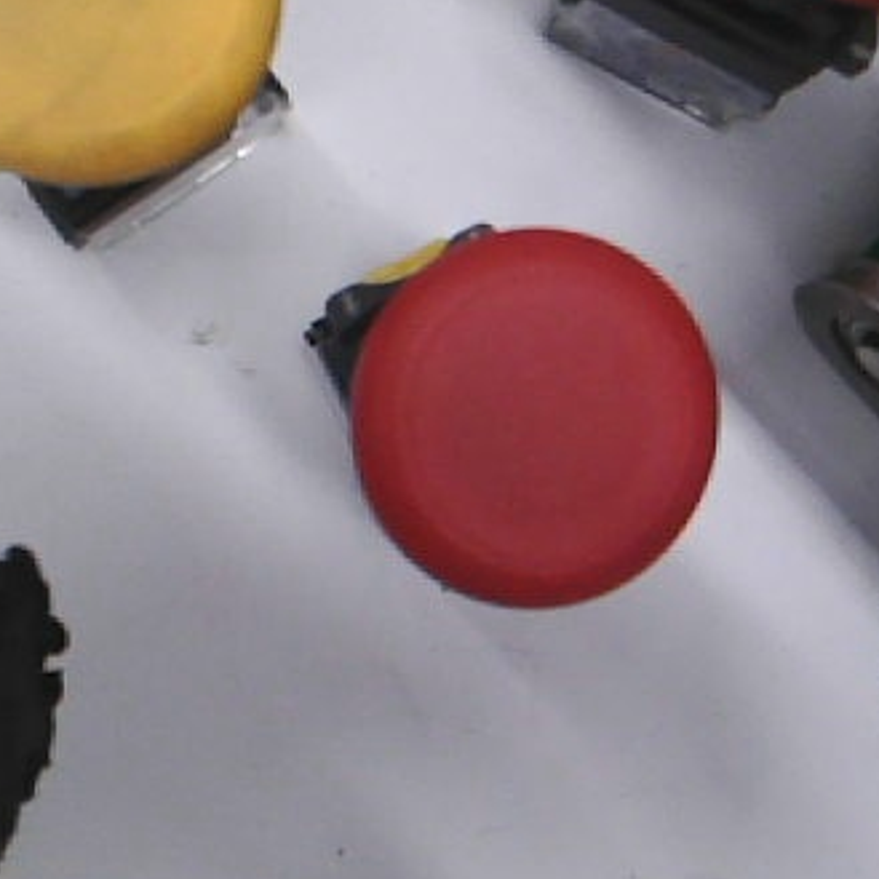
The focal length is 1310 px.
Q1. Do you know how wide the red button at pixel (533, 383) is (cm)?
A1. 3.7

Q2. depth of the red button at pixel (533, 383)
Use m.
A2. 0.131

